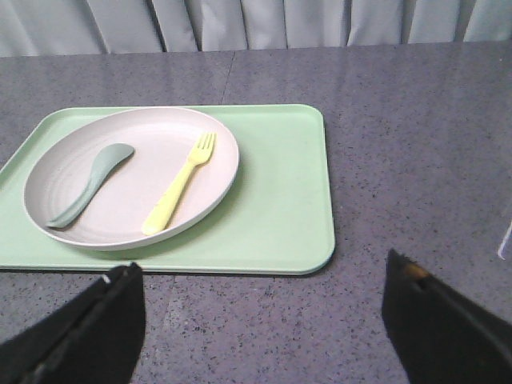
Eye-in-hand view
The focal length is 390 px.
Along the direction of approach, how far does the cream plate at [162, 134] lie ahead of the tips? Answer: About 39.0 centimeters
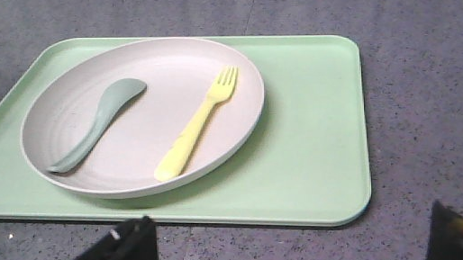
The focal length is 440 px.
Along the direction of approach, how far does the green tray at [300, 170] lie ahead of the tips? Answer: About 25.1 centimeters
